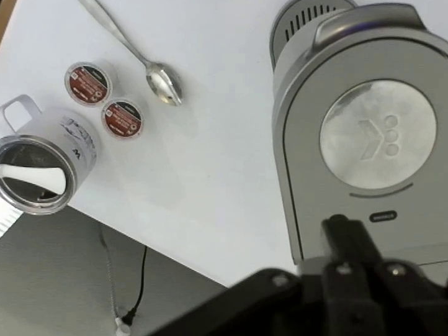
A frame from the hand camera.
Edge to edge, the round shiny plate spans 2.4 inches.
The picture puts the round shiny plate at a depth of 9.6 inches.
